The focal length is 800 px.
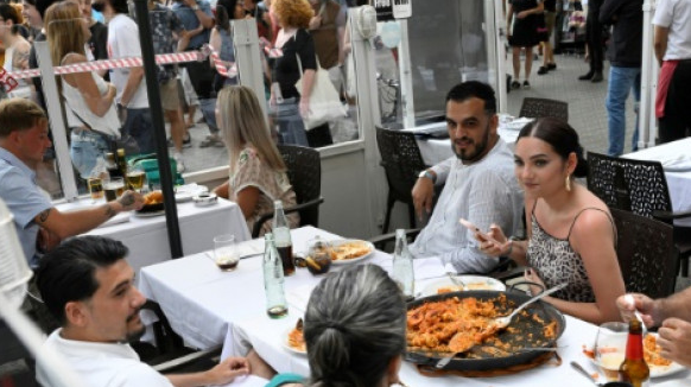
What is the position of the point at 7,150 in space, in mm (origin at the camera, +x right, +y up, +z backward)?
(-1739, 222, -4192)

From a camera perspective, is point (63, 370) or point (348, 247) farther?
point (348, 247)

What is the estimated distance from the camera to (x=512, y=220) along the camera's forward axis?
3856 mm

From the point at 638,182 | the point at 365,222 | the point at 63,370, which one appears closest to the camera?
the point at 63,370

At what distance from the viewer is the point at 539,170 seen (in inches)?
126

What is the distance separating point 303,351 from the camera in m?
2.78

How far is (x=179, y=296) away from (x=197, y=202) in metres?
1.34

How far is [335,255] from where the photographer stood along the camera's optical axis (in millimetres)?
3783

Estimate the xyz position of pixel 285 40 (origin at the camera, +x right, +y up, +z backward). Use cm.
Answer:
(-50, 129, -681)

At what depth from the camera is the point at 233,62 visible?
254 inches

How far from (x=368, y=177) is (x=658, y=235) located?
3.46 m

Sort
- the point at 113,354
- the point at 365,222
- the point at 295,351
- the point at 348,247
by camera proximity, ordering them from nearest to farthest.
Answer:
the point at 113,354 → the point at 295,351 → the point at 348,247 → the point at 365,222

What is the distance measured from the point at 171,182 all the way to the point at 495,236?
1752mm

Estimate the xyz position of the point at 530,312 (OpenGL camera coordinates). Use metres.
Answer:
(0.66, -0.42, -2.80)

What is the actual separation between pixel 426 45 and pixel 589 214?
4.66m

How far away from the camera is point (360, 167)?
6.52 meters

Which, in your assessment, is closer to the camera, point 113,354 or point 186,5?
point 113,354

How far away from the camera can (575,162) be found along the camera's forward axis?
3221 mm

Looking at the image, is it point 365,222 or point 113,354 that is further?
point 365,222

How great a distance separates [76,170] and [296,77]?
6.16 feet

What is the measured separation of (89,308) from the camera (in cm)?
239

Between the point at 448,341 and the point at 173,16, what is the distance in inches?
238

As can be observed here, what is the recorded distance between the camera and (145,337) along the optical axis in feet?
14.6
